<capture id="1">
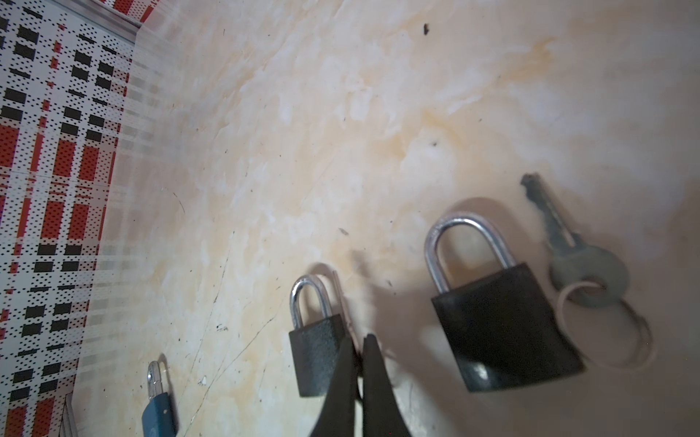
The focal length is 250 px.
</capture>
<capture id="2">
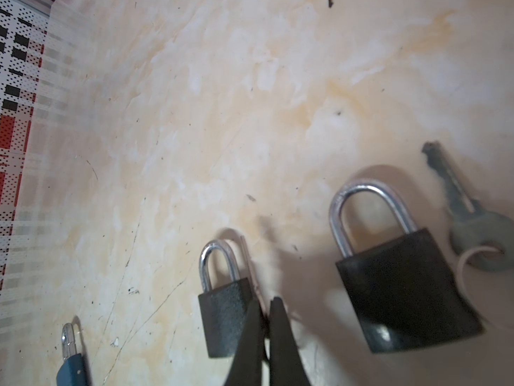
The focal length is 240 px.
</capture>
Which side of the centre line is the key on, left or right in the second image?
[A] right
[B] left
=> [A] right
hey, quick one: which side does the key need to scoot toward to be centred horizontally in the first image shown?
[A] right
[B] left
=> [B] left
